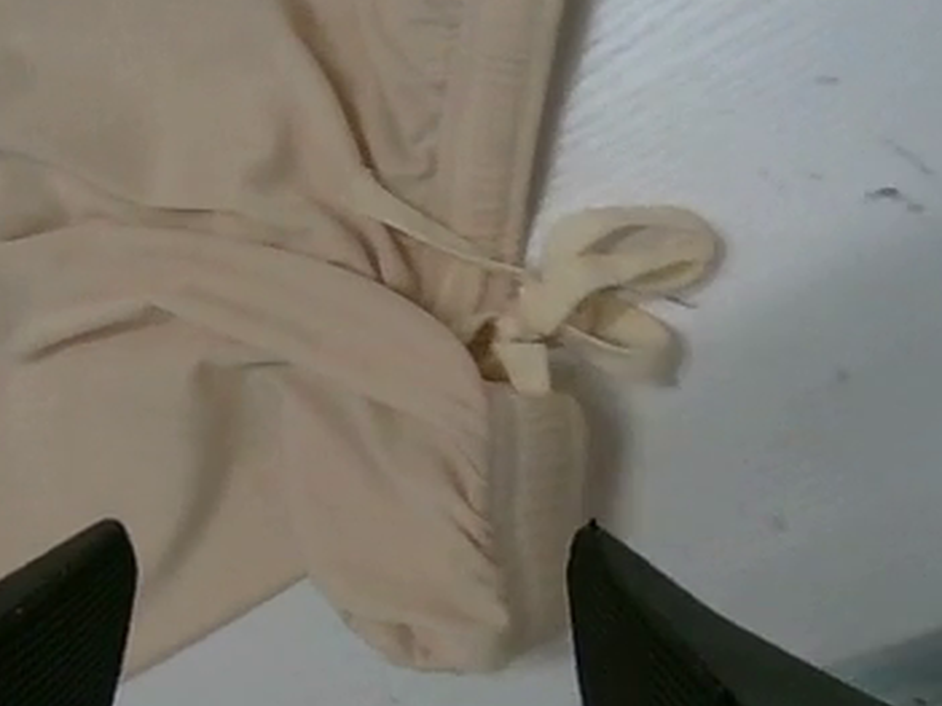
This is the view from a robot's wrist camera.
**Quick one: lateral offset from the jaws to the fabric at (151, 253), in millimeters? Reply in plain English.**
88 mm left, approximately.

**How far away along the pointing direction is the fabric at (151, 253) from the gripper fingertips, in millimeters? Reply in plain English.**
226 mm forward.

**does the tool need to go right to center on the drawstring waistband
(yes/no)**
yes

